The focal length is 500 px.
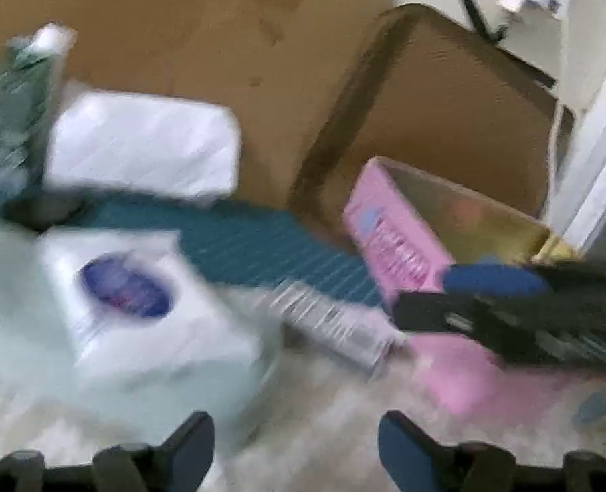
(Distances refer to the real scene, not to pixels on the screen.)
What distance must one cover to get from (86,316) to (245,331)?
69 mm

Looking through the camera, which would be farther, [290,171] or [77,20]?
[290,171]

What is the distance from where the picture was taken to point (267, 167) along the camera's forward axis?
529 millimetres

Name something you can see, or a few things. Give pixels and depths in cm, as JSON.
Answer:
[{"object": "green packet", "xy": [18, 115], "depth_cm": 31.7}, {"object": "teal mat", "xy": [225, 242], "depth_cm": 38.7}, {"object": "white pack", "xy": [145, 148], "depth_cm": 36.5}, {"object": "pink box", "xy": [399, 235], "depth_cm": 40.3}]

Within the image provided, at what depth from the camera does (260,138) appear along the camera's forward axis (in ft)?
1.666

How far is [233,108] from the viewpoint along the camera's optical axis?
481mm

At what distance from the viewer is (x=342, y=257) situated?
0.447m

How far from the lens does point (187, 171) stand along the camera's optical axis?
38.6cm

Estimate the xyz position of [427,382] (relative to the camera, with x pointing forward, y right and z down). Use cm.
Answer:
(31.5, 8.3, 8.9)

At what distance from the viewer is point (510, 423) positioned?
304 millimetres

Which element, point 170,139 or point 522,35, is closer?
point 170,139

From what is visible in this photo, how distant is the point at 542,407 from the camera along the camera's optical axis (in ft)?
0.998

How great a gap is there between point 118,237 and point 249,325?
0.087 m

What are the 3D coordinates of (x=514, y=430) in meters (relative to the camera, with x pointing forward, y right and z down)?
(0.301, 0.145, 0.122)

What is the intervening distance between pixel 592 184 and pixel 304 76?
497 millimetres

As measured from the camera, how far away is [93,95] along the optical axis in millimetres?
353

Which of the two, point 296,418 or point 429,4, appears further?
point 429,4
